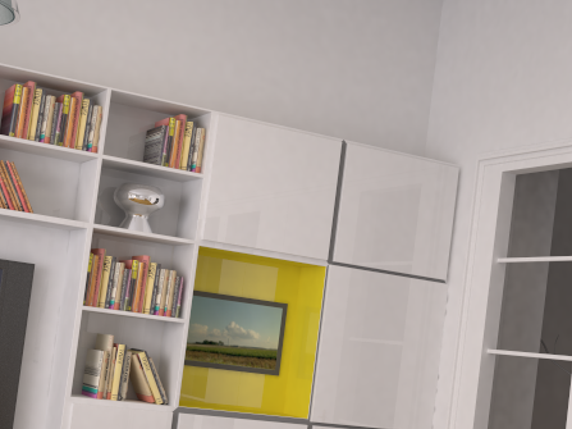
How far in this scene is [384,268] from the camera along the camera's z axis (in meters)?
6.00

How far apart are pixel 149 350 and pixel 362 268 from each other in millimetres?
1197

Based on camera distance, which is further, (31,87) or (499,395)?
(499,395)

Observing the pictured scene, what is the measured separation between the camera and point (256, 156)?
5.70 metres

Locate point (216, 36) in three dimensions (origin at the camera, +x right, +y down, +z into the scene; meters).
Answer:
(-0.37, -0.94, 6.07)

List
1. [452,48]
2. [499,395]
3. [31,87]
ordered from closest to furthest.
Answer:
[31,87] → [499,395] → [452,48]

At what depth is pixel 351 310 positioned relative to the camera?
5895 millimetres

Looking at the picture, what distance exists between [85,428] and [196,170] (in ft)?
4.46

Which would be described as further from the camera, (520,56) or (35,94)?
(520,56)

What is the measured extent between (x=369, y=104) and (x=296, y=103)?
46 centimetres

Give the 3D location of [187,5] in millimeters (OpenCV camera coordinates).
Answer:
(-514, -1083, 5998)

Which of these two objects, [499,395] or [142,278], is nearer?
[142,278]

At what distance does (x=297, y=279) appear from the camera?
610 centimetres

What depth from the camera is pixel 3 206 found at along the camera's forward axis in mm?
5185

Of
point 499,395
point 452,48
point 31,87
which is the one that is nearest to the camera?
point 31,87

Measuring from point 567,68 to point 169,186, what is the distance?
2.06 metres

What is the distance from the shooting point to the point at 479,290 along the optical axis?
5910mm

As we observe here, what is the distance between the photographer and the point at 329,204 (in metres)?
5.87

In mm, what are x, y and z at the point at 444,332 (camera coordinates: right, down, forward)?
(861, 640, 6134)

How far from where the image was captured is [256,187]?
224 inches

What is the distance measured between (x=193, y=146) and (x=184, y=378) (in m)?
1.18

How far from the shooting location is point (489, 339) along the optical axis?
5828 mm

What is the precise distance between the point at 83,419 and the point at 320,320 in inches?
52.7
